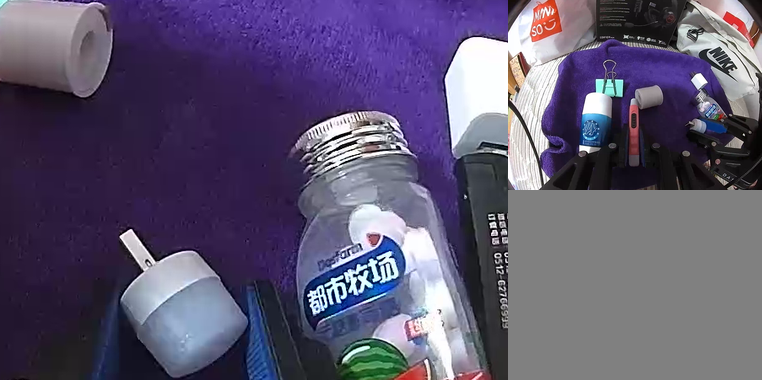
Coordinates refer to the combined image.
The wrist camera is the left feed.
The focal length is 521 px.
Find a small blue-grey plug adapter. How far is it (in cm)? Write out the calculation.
Position in the image: (186, 317)
Edges: (132, 328), (208, 266)
Apparent size = √((208 − 132)² + (328 − 266)²) = 98 px
Real size ≈ 2.2 cm
Depth = focal length × real size / apparent size = 521 × 2.2 / 98 = 11.7 cm
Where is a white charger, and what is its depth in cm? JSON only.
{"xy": [498, 97], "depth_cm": 12.1}
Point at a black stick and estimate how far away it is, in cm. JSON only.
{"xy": [503, 250], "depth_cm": 11.4}
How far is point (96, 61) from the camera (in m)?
0.159
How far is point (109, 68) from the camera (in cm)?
16.8
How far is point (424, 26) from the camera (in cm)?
16.3
